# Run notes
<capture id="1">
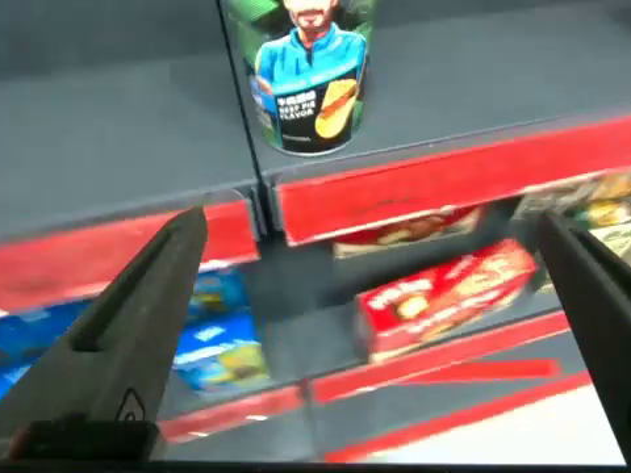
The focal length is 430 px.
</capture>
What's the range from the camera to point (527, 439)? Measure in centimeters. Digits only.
100.2
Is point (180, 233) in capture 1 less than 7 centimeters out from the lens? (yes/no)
No.
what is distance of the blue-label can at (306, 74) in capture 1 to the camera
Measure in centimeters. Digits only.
22.0
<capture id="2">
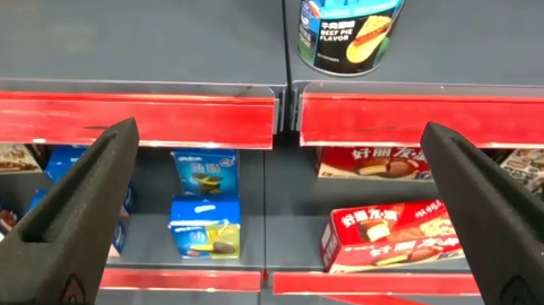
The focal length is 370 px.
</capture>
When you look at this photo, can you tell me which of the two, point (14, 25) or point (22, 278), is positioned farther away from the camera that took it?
point (14, 25)
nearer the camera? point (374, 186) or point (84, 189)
point (84, 189)
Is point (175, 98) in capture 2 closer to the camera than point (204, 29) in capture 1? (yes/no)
Yes.
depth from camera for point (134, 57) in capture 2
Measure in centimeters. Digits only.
27.4
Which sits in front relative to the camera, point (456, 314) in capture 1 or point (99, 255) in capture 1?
point (99, 255) in capture 1
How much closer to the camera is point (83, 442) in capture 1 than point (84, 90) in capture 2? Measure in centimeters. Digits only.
19.7
